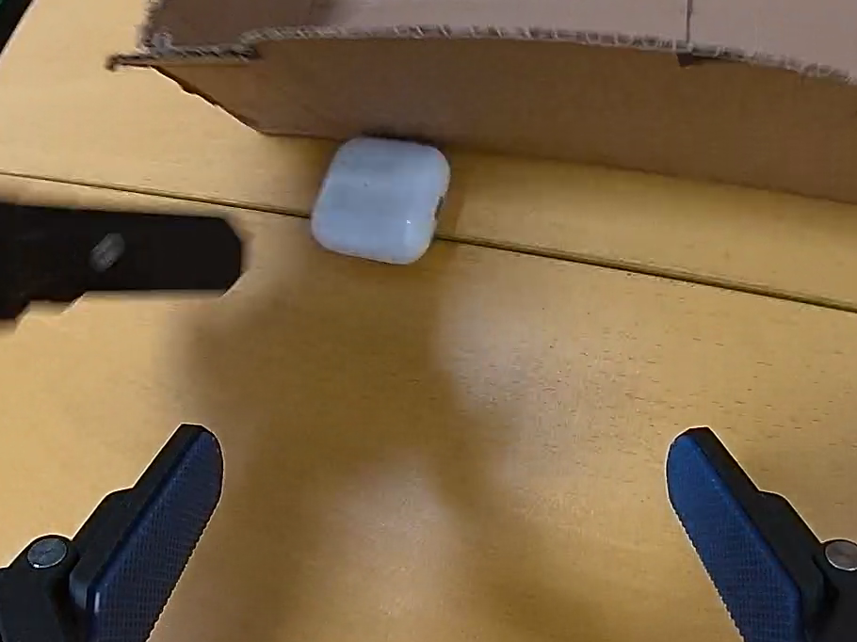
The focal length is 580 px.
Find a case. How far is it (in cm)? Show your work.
Position in the image: (382, 200)
Edge pixels: (362, 258), (396, 138)
Apparent span = √((396 - 362)² + (258 - 138)²) = 125 px
Actual span ≈ 4.3 cm
Depth = focal length × actual span / apparent span = 580 × 4.3 / 125 = 20.0 cm
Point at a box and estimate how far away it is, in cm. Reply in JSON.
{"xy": [688, 108], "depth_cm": 13.2}
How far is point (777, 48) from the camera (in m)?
0.18
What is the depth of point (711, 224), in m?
0.17
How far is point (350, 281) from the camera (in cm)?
20.3
